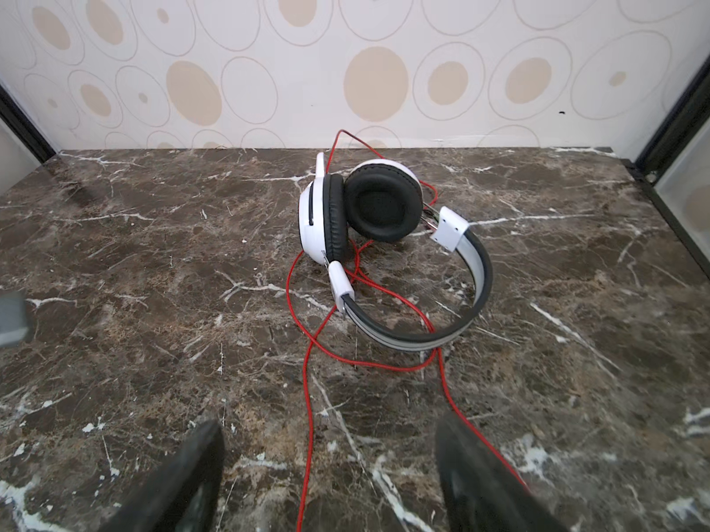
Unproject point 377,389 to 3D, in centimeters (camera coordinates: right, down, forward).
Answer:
(2.0, 10.9, 28.5)

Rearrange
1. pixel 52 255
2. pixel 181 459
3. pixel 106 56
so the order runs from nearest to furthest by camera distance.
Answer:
pixel 181 459 < pixel 52 255 < pixel 106 56

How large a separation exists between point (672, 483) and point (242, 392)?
34.5cm

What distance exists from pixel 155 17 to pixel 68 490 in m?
0.596

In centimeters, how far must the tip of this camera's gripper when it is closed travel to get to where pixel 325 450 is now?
18.9

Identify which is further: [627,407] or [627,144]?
[627,144]

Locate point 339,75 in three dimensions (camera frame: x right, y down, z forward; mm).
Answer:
(-27, -291, 481)

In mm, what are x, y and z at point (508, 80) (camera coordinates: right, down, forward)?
(225, -258, 460)

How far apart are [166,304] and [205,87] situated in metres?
0.388

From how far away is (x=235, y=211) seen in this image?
1.514 ft

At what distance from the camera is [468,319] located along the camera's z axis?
0.284 metres

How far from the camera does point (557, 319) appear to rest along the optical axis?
12.70 inches

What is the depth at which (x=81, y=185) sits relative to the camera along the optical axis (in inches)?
21.21

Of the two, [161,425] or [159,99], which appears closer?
[161,425]

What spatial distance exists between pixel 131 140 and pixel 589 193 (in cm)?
84.3

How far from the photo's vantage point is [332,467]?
24.8 centimetres

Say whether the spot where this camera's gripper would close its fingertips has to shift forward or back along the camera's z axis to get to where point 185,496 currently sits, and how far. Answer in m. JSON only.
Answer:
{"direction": "back", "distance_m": 0.025}

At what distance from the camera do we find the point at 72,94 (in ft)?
1.808

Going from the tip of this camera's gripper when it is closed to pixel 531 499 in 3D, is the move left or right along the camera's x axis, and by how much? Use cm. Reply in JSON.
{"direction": "right", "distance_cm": 4.5}

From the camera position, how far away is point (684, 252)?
1.210 ft

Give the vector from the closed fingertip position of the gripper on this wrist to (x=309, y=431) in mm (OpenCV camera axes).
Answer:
(-32, 86, 166)

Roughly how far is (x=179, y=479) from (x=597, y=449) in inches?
12.12

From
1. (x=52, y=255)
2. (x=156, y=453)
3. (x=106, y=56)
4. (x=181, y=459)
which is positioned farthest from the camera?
(x=106, y=56)

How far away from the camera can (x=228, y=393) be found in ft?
0.938

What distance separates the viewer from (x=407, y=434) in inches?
10.28

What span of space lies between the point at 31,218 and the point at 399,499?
70.3 cm

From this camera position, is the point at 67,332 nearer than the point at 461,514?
No
